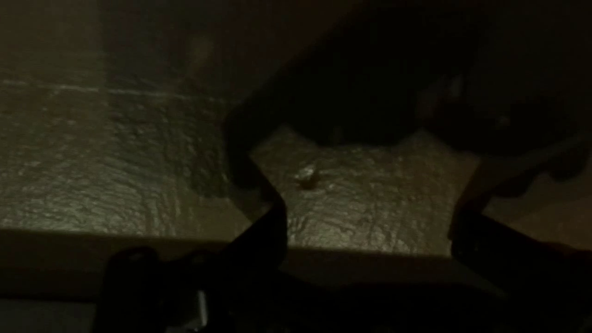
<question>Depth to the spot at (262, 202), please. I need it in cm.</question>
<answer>I'd estimate 13.3 centimeters.</answer>
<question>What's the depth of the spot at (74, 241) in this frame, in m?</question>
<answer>0.140 meters.</answer>
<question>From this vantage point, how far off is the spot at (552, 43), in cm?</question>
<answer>The spot at (552, 43) sits about 10.7 centimeters away.</answer>
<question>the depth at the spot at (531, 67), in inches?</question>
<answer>Looks like 4.3 inches.</answer>
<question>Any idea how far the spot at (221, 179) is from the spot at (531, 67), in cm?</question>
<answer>Roughly 11.2 centimeters.</answer>
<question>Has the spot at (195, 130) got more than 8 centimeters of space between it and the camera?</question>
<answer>yes</answer>
